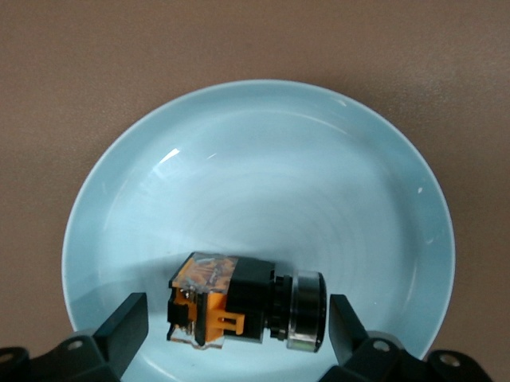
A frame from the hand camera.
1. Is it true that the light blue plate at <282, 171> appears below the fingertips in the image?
no
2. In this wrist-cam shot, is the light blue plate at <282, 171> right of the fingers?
yes
